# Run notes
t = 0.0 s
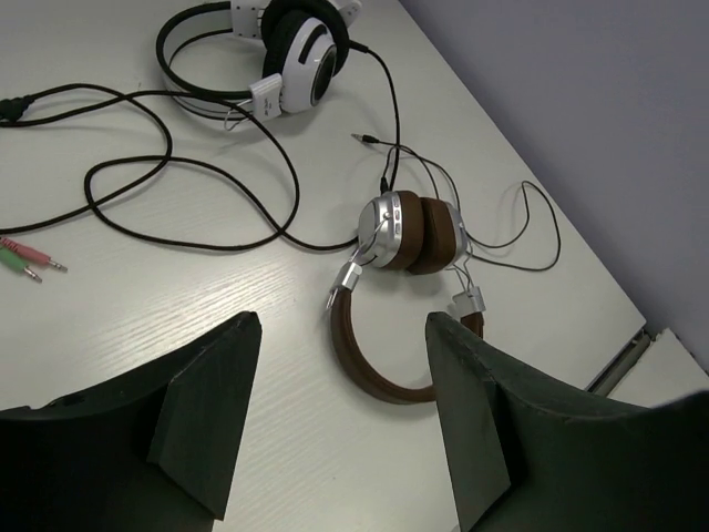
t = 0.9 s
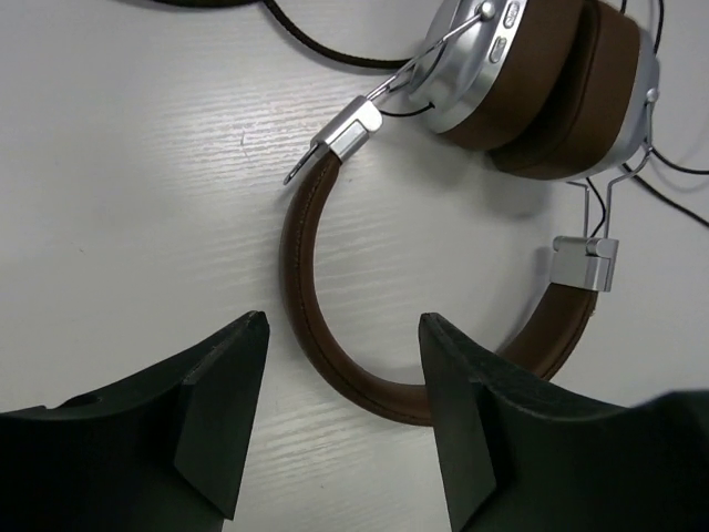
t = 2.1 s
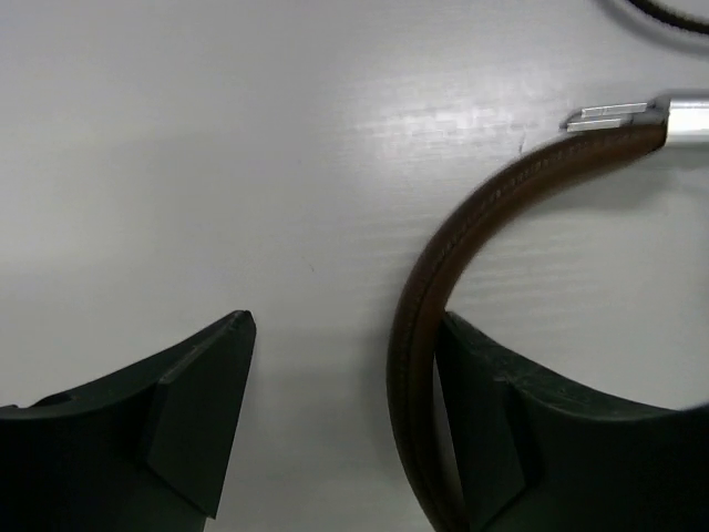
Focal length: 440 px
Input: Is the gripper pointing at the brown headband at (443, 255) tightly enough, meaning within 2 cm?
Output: no
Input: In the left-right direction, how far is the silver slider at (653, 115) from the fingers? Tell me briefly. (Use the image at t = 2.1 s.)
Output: 9.8 cm to the right, more or less.
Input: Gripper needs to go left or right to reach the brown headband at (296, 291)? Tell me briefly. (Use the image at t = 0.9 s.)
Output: Hmm, left.
